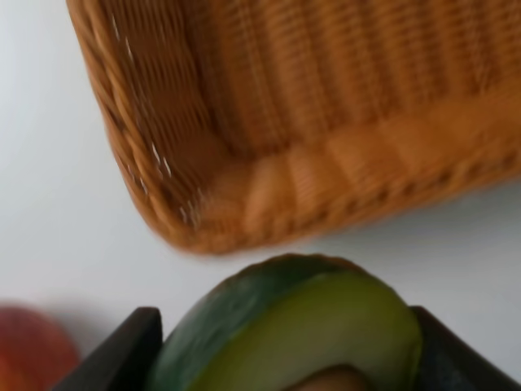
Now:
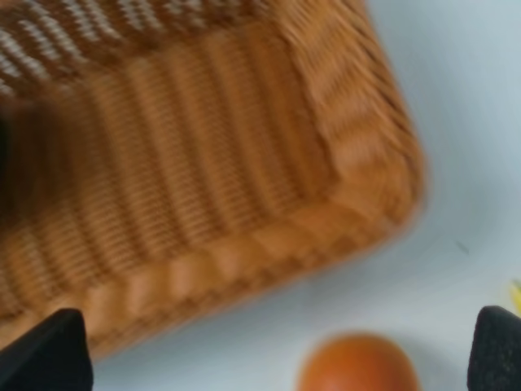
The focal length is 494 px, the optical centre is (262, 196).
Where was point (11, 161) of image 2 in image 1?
out of view
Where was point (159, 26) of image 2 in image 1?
out of view
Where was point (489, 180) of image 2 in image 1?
out of view
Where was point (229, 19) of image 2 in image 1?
out of view
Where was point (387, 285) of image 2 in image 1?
out of view
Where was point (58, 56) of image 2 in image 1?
out of view
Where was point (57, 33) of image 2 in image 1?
out of view
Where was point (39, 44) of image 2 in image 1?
out of view
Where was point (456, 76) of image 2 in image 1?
out of view
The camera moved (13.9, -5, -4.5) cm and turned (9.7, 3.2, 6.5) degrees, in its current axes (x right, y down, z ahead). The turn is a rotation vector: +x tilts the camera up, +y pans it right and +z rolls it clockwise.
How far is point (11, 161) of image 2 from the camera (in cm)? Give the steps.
Match in image 1: out of view, so can't triangulate
Depth ~ 31.4 cm
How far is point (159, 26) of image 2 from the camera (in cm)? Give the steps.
Match in image 1: out of view, so can't triangulate
Depth ~ 30.9 cm
